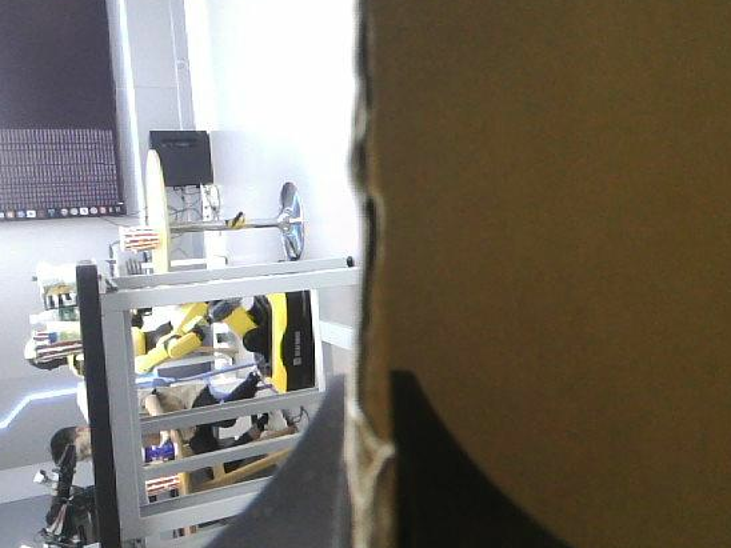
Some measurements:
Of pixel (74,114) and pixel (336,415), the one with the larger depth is pixel (74,114).
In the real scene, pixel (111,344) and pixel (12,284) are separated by 4.30 metres, point to point.
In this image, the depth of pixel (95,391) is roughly 1.97 metres.
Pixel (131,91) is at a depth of 5.75 metres.
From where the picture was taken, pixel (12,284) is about 5.64 metres away.
